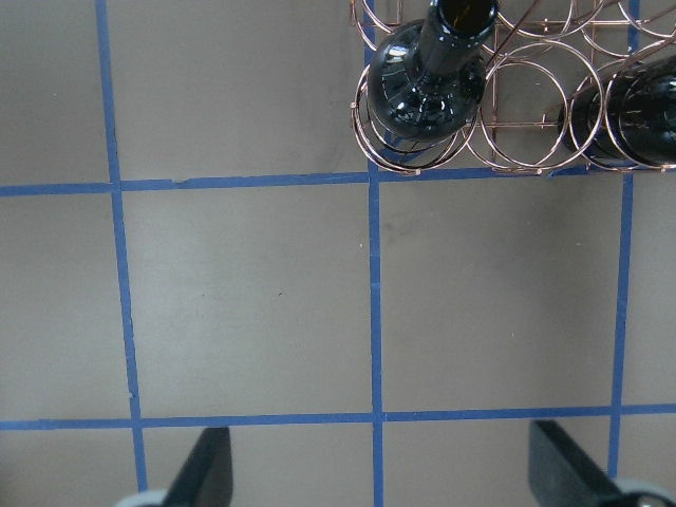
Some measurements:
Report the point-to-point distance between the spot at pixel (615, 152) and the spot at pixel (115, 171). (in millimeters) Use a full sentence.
The straight-line distance between the spot at pixel (615, 152) and the spot at pixel (115, 171) is 428 millimeters.

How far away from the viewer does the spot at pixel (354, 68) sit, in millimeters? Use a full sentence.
Seen from the camera, the spot at pixel (354, 68) lies at a depth of 444 millimeters.

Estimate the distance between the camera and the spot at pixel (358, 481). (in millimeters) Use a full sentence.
In camera coordinates, the spot at pixel (358, 481) has a depth of 502 millimeters.

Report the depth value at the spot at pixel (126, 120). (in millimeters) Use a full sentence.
In this image, the depth of the spot at pixel (126, 120) is roughly 454 millimeters.

